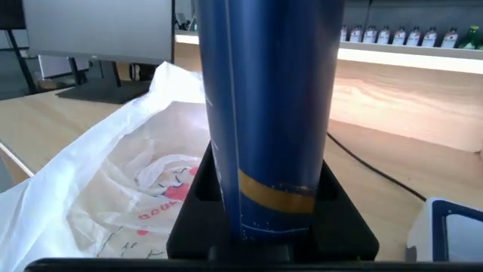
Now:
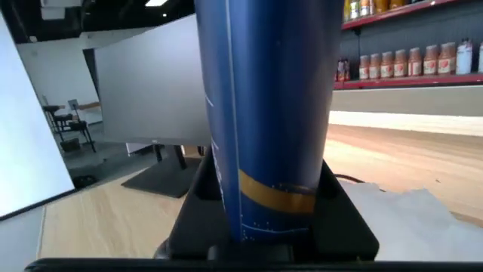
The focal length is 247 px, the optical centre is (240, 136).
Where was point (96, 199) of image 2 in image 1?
[31, 104]
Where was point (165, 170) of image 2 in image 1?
[102, 88]
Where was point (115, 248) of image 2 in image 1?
[72, 130]
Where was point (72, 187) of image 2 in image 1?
out of view
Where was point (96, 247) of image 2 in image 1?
[52, 131]
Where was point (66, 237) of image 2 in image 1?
[12, 127]
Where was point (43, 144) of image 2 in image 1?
out of view
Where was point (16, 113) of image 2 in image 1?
out of view
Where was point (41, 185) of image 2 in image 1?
out of view
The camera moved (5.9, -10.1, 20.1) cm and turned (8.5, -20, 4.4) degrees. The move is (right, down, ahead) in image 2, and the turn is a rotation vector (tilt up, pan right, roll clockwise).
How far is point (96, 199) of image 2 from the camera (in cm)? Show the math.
Same point in image 1: (31, 104)
Lens distortion: small
Corrected for the turn = (31, 104) rotated by (-8.5, 20, -4.4) degrees = (149, 154)
Shift in x = 149 - 96 = 53 px
Pixels from centre = 149 - 240 = -91 px
Depth = (focal length * move right - pixels from centre * move ahead) / shift = (247 * 5.9 - (-91) * 20.1) / 53 = (1457.3 - (-1829.1)) / 53 = 3286.4 / 53 = 62.0 cm
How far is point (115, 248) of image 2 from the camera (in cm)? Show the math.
Same point in image 1: (72, 130)
Lens distortion: small
Corrected for the turn = (72, 130) rotated by (-8.5, 20, -4.4) degrees = (178, 173)
Shift in y = 173 - 248 = -75 px
Pixels from centre = 173 - 136 = 37 px
Depth = (focal length * move down - pixels from centre * move ahead) / shift = (247 * (-10.1) - 37 * 20.1) / (-75) = (-2494.7 - 743.7) / (-75) = -3238.4 / (-75) = 43.2 cm
